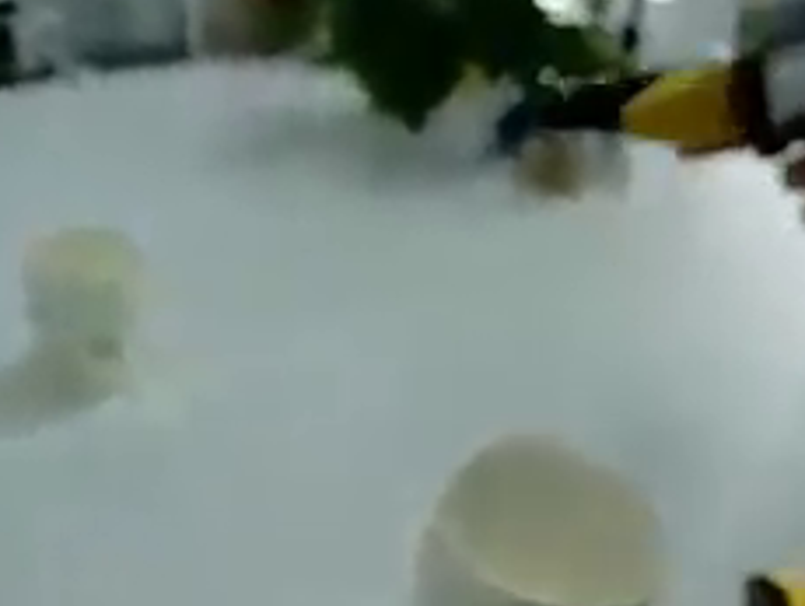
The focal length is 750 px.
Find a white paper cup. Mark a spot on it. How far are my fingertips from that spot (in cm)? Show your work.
Where the fingertips would meet: pixel (290, 561), depth ≈ 12.4 cm
White paper cup: pixel (82, 271), depth ≈ 39.0 cm
Forward = object depth − fingertip depth = 39.0 − 12.4 = 26.6 cm
Right of the fingertips ≈ -11.7 cm
Down from the fingertips ≈ -5.2 cm
Total distance = √(forward² + right² + down²) = √(26.6² + (-11.7)² + (-5.2)²) = 29.5 cm
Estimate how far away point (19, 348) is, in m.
0.461
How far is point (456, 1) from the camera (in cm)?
73.6
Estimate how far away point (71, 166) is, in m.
0.794
